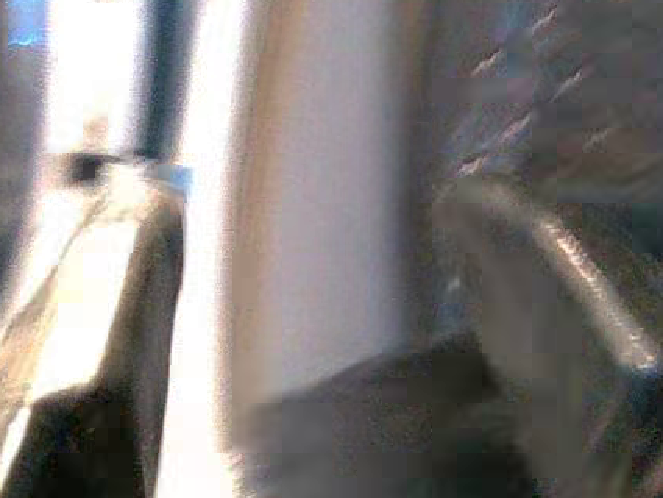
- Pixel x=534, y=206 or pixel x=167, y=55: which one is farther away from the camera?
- That would be pixel x=167, y=55.
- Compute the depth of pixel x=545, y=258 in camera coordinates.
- Depth: 7.4 cm.
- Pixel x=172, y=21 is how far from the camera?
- The depth is 23.2 cm.
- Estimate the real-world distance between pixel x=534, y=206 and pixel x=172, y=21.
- I'd say 19.3 cm.
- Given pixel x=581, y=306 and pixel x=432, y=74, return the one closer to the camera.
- I'd say pixel x=581, y=306.
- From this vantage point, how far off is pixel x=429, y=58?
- About 26.6 cm from the camera.
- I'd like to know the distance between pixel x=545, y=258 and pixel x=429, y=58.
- 20.9 cm
